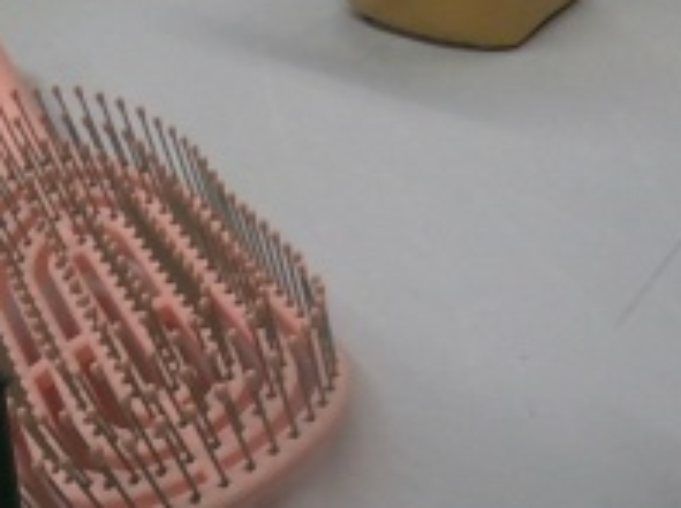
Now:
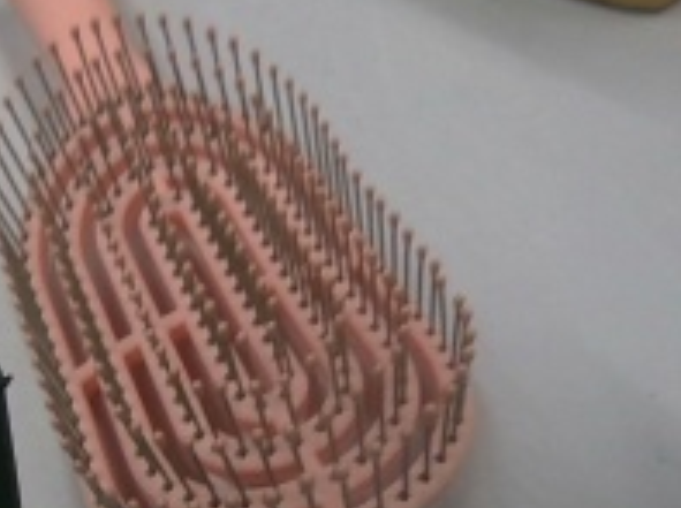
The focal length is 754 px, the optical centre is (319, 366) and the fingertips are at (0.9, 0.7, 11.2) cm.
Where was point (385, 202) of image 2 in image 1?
[256, 214]
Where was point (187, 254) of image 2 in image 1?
[89, 287]
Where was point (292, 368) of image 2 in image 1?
[181, 365]
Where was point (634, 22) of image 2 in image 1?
[494, 58]
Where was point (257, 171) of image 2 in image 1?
[151, 210]
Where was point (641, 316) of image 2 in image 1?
[509, 293]
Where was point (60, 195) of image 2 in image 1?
out of view
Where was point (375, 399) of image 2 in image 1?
[253, 384]
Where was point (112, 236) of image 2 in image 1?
[23, 280]
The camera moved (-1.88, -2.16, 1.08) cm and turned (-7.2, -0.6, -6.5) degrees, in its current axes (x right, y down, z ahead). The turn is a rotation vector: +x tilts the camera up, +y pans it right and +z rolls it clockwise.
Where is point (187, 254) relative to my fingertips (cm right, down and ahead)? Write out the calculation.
Match in image 1: (89, 287)
Lens distortion: small
With the camera's turn undone = (89, 287) rotated by (7.2, 0.6, 6.5) degrees = (108, 164)
Disparity in y = 164 − 254 = -90 px
Pixels from centre = 164 − 366 = -202 px
Depth = (focal length × move down − pixels from centre × move ahead) / disparity = (754 × (-2.16) − (-202) × 1.08) / (-90) = (-1628.64 − (-218.16)) / (-90) = -1410.48 / (-90) = 15.7 cm
Right of the camera = (x − centre x) × depth / focal length = (187 − 319) × 15.7 / 754 = -2.7 cm
Down from the camera = (y − centre y) × depth / focal length = (254 − 366) × 15.7 / 754 = -2.3 cm
From the fingertips = (right, down, depth) − fingertips = (-2.7, -2.3, 15.7) − (0.9, 0.7, 11.2) = (-3.6, -3.0, 4.5) cm
If I closed now, would that point be between the fingertips? no
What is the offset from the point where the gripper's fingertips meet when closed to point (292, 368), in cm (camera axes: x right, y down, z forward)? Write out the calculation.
Match in image 1: (181, 365)
Lens distortion: small
With the camera's turn undone = (181, 365) rotated by (7.2, 0.6, 6.5) degrees = (194, 255)
Disparity in y = 255 − 368 = -113 px
Pixels from centre = 255 − 366 = -111 px
Depth = (focal length × move down − pixels from centre × move ahead) / disparity = (754 × (-2.16) − (-111) × 1.08) / (-113) = (-1628.64 − (-119.88)) / (-113) = -1508.76 / (-113) = 13.4 cm
Right of the camera = (x − centre x) × depth / focal length = (292 − 319) × 13.4 / 754 = -0.5 cm
Down from the camera = (y − centre y) × depth / focal length = (368 − 366) × 13.4 / 754 = 0.0 cm
From the fingertips = (right, down, depth) − fingertips = (-0.5, 0.0, 13.4) − (0.9, 0.7, 11.2) = (-1.4, -0.7, 2.2) cm
If I closed now, would that point be between the fingertips? no
